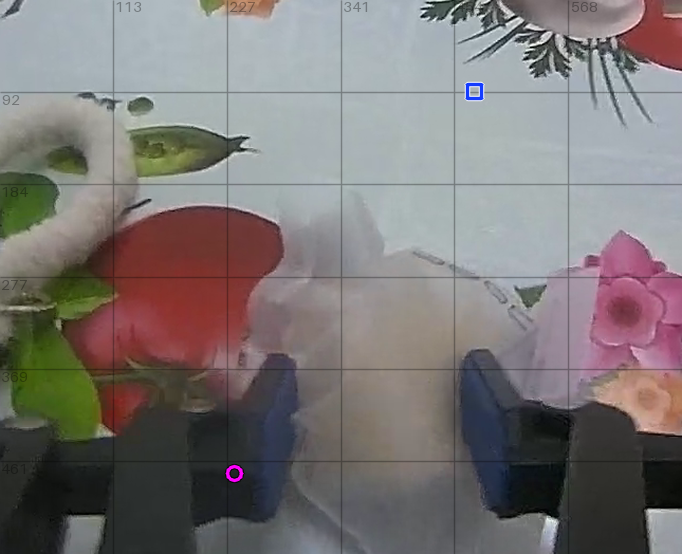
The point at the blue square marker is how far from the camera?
It's 22.9cm away.
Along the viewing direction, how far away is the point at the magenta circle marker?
Looks like 9.2cm.
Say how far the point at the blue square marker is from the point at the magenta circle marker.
My estimate is 16.7cm.
